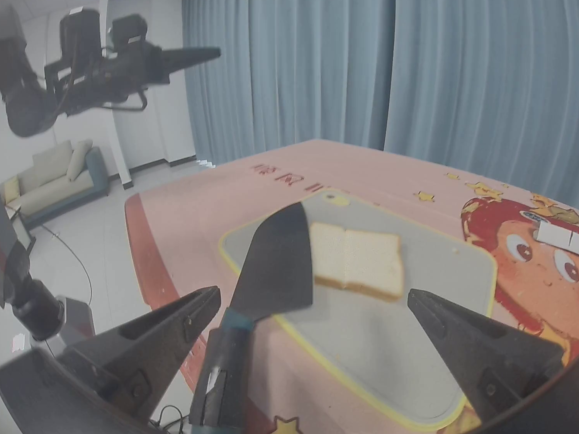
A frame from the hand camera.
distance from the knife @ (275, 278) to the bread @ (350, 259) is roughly 2.7 inches
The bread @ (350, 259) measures 3.3 inches across.
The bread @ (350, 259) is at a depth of 6.9 inches.
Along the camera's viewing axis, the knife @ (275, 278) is 6.2 inches out.
